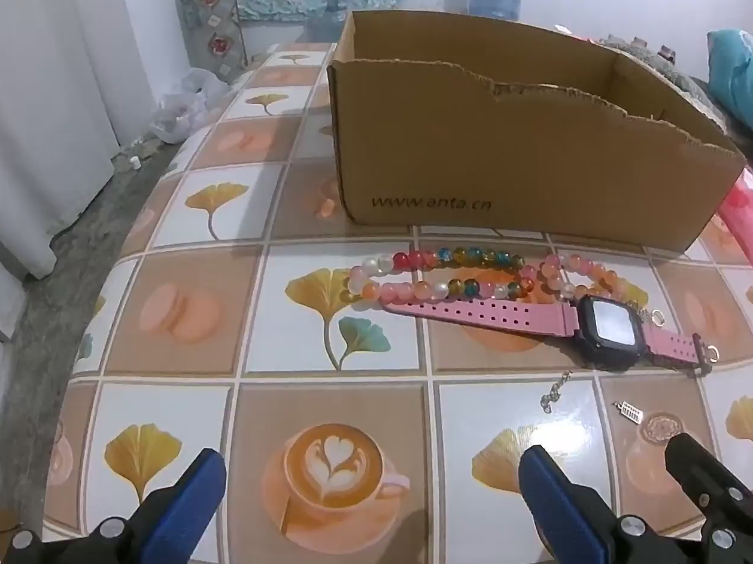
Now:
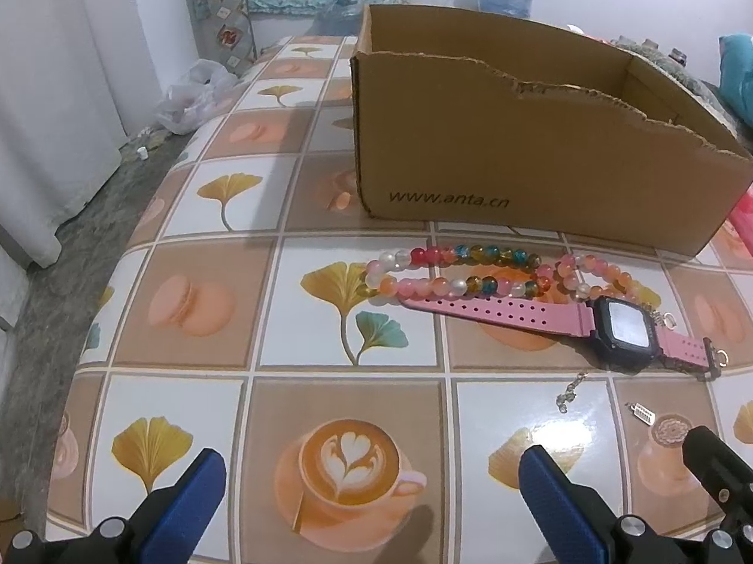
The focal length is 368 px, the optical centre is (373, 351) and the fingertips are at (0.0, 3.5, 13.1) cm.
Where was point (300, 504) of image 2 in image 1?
[286, 507]
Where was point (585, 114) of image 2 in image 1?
[566, 113]
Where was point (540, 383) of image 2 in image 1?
[524, 384]
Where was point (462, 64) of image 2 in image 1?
[437, 68]
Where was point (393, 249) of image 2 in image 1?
[376, 254]
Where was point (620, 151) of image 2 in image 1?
[602, 150]
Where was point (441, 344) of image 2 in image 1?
[423, 348]
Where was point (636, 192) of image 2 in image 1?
[620, 190]
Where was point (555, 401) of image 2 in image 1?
[540, 402]
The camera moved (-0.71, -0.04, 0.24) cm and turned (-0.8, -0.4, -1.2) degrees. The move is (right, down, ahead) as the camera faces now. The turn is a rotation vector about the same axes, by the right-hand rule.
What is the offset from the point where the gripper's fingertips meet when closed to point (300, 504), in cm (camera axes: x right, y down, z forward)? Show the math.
In image 1: (286, 507)
Lens distortion: too large to triangulate
Depth ≈ 15.0 cm
Right of the camera ≈ -3.2 cm
Down from the camera ≈ 6.8 cm
From the fingertips = (right, down, depth) - fingertips = (-3.2, 6.8, 15.0) - (0.0, 3.5, 13.1) = (-3.2, 3.3, 1.9) cm
Between the fingers? no
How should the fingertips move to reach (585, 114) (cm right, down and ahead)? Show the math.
In image 1: (566, 113)
Lens distortion: too large to triangulate
Depth ≈ 14.1 cm
Right of the camera ≈ 11.3 cm
Down from the camera ≈ -12.6 cm
From the fingertips = (right, down, depth) - fingertips = (11.3, -12.6, 14.1) - (0.0, 3.5, 13.1) = (11.3, -16.1, 1.0) cm
Between the fingers? no
